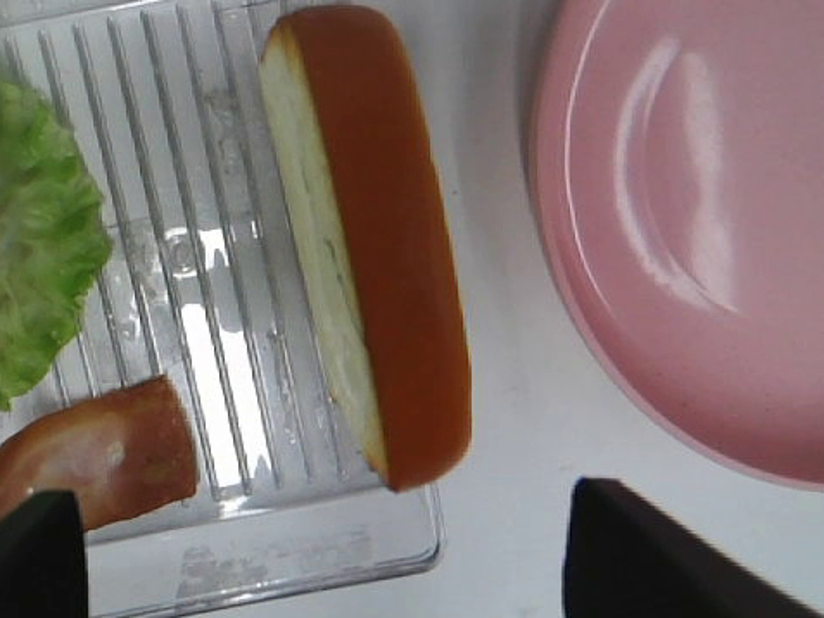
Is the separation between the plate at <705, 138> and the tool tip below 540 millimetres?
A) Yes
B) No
A) Yes
